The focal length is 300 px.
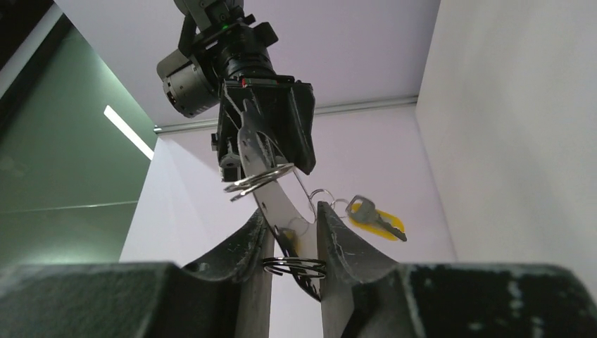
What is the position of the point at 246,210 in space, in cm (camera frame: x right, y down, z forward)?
(-16.3, 12.3, 91.5)

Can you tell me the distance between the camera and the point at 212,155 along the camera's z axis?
1.05 metres

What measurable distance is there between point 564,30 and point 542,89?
71mm

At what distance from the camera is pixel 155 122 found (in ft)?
3.69

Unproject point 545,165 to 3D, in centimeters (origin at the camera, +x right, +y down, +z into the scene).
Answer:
(32.6, -0.6, 39.8)

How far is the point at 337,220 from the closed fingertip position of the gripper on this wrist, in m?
0.04

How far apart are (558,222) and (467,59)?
13.87 inches

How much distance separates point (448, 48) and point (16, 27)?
3.68 meters

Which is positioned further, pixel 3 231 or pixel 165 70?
pixel 3 231

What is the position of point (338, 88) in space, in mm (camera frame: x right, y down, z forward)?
(125, -269, 994)

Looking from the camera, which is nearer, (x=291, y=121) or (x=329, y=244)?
(x=329, y=244)

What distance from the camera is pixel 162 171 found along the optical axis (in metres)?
1.05

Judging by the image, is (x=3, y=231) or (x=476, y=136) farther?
(x=3, y=231)

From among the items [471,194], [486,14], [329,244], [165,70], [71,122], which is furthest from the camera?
[71,122]

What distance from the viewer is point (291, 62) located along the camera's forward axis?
0.90m

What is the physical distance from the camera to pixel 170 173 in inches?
40.87

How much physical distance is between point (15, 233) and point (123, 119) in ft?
3.34

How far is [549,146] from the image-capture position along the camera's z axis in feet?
1.27

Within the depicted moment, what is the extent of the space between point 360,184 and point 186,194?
1.825ft

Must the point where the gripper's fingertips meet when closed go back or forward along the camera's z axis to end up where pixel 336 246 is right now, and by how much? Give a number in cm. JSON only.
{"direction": "back", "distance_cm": 6.0}

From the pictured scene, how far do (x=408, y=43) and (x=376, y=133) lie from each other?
28.3 cm

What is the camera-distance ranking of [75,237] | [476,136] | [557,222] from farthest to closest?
1. [75,237]
2. [476,136]
3. [557,222]

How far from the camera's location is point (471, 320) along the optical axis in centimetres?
3.0

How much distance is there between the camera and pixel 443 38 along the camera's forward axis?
0.70 metres

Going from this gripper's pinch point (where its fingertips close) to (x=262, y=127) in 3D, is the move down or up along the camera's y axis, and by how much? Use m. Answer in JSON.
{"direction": "up", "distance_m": 0.049}

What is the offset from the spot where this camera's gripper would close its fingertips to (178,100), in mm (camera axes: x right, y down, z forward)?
(-132, -94, 181)

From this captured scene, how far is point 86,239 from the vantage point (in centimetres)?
188.2
